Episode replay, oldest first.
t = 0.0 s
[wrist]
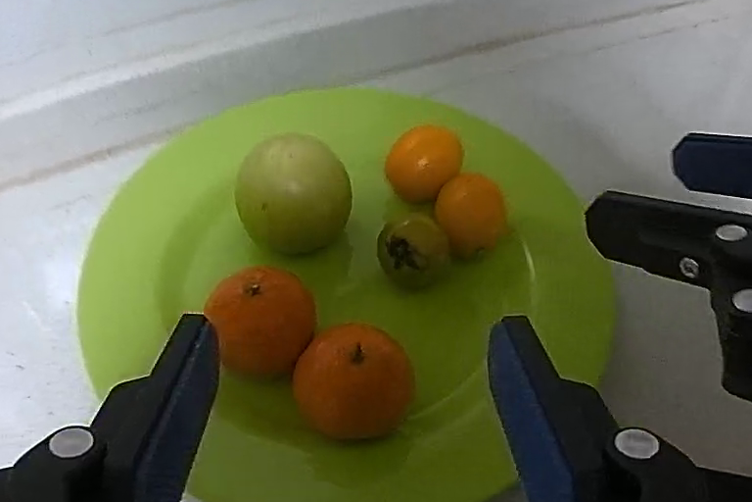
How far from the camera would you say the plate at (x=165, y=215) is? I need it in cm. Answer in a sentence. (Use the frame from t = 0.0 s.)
In camera coordinates, the plate at (x=165, y=215) has a depth of 26.6 cm.

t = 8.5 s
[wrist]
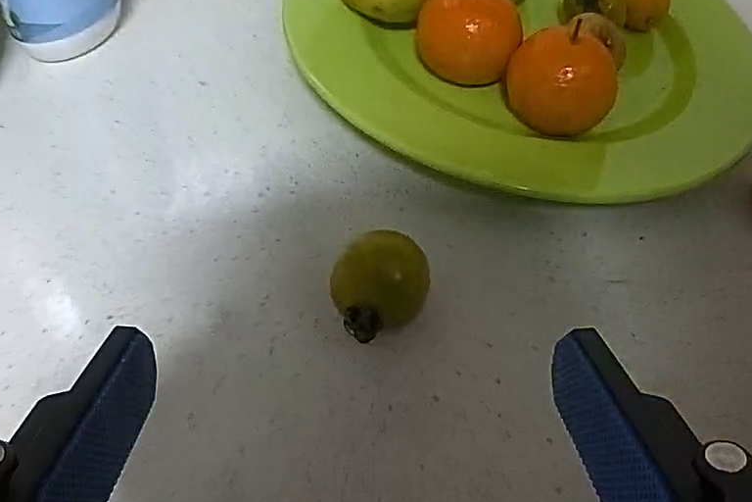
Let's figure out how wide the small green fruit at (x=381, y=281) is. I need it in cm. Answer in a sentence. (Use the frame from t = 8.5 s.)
The small green fruit at (x=381, y=281) has a width of 2.8 cm.

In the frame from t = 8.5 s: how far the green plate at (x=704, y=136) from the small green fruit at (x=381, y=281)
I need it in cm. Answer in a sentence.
In the real scene, the green plate at (x=704, y=136) and the small green fruit at (x=381, y=281) are separated by 14.1 cm, point to point.

